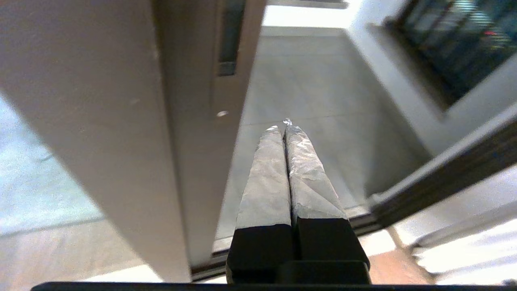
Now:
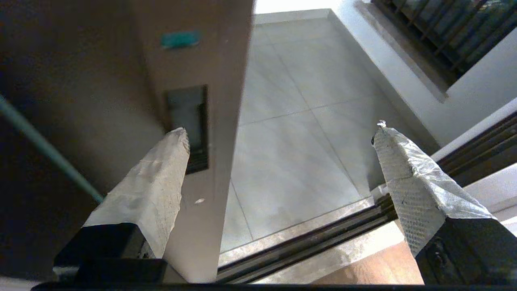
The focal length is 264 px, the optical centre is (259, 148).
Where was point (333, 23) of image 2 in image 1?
[345, 42]
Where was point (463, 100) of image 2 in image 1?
[461, 121]
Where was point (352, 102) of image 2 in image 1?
[355, 115]
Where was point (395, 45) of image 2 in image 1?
[401, 66]
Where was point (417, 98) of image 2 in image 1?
[418, 117]
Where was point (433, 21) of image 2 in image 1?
[438, 48]
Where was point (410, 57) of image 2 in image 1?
[414, 78]
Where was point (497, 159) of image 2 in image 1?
[481, 168]
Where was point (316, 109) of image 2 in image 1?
[321, 118]
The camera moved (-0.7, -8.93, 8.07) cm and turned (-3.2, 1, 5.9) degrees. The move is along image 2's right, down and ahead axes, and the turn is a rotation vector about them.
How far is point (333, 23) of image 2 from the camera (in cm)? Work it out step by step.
Same point in image 1: (345, 42)
Lens distortion: small
Corrected for the turn = (345, 42) rotated by (3.2, -1, -5.9) degrees = (330, 17)
Disparity in y = 17 - 23 = -6 px, too small to triangulate
Estimated depth ~ 205.0 cm
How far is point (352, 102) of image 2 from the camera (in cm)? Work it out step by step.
Same point in image 1: (355, 115)
Lens distortion: small
Corrected for the turn = (355, 115) rotated by (3.2, -1, -5.9) degrees = (346, 91)
Disparity in y = 91 - 102 = -11 px
Pixels from centre = 91 - 148 = -57 px
Depth = (focal length * move down - pixels from centre * move ahead) / disparity = (264 * (-8.93) - (-57) * 8.07) / (-11) = (-2357.52 - (-459.99)) / (-11) = -1897.53 / (-11) = 172.5 cm
